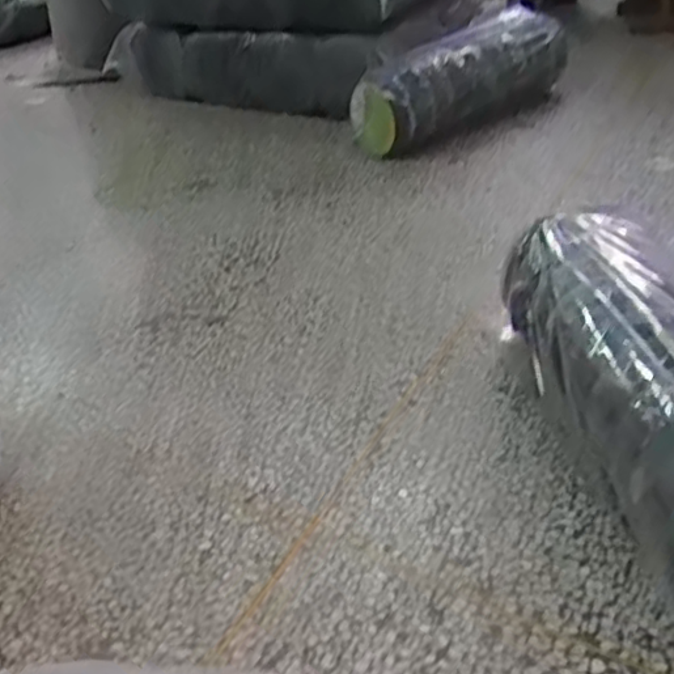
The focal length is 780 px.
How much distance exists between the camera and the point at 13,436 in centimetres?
97.7

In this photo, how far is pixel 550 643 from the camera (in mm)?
697

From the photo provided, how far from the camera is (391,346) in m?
1.084

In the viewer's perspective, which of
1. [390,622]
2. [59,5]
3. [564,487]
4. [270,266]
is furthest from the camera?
[59,5]

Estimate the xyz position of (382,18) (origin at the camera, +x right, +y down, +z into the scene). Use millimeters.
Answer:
(93, -647, 1597)

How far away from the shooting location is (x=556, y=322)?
2.920 feet

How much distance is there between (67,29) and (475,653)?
2.048 meters

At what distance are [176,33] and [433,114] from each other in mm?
712

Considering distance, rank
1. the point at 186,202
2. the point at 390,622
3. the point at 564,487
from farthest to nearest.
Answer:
1. the point at 186,202
2. the point at 564,487
3. the point at 390,622

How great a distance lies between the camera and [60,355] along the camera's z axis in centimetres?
112.2

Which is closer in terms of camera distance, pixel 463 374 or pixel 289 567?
pixel 289 567

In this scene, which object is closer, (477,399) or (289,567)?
(289,567)

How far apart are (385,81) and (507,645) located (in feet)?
3.661

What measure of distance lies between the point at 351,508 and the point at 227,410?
0.232m

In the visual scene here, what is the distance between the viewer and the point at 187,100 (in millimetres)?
2004

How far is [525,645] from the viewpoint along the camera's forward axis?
2.293 ft

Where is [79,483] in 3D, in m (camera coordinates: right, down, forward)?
(-0.298, 0.169, 0.907)

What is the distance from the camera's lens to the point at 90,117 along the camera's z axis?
1977 millimetres

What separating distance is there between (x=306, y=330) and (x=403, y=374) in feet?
0.586

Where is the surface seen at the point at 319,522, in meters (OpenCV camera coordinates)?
(-0.018, 0.198, 0.836)

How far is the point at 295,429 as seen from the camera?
3.165ft

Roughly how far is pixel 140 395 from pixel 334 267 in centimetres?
39.6

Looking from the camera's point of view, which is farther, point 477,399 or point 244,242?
point 244,242
